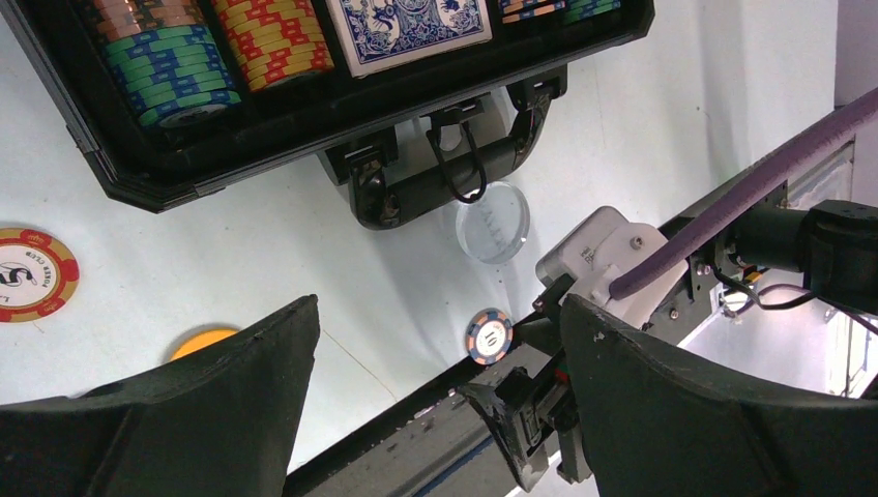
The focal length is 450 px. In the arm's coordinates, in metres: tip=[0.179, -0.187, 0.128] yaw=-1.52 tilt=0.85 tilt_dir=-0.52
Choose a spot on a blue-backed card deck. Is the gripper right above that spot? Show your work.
Blue-backed card deck: at (394, 31)
Where the gripper would land: (327, 249)
Gap right in the image ≈ 0.032 m
Gap up in the image ≈ 0.114 m
Image right, in the arm's axes = (cos(yaw), sin(yaw)) = (cos(-1.52), sin(-1.52)) = (0.051, -0.999)
Image up, in the arm's axes = (-sin(yaw), cos(yaw)) = (0.999, 0.051)
Move = gap right × image right + gap up × image up = 0.032 × (0.051, -0.999) + 0.114 × (0.999, 0.051) = (0.116, -0.026) m
New position = tip + move = (0.179, -0.187) + (0.116, -0.026) = (0.295, -0.213) m
Length of the move = √(0.116² + (-0.026)²) = 0.119 m
Lined up (within 0.02 m)? 0.119 ≥ 0.02, so no
